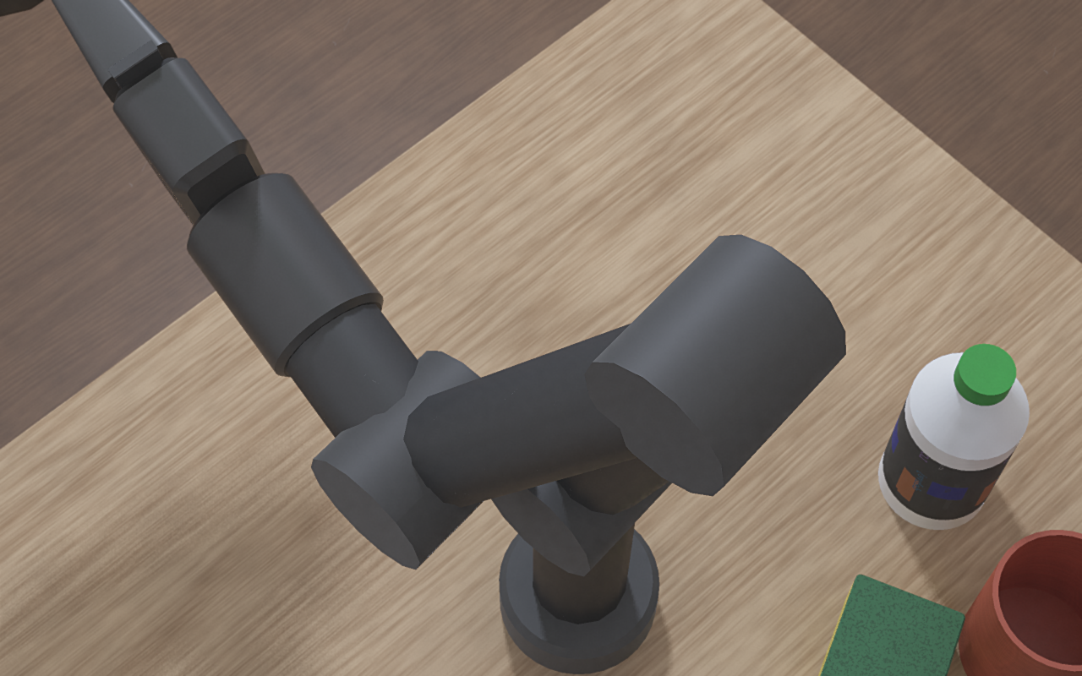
[request] Depth difference? pixel x=389, y=59 vs. pixel x=663, y=367. Use inches. Roughly is fine.
[reply] 56
[request] Depth difference? pixel x=111, y=431 vs. pixel x=255, y=282. Use inches. Roughly is fine.
[reply] 10
[request] Length of the straight line joining pixel x=389, y=59 and the bottle at x=953, y=437? Use inches. Roughly is fine.
[reply] 49
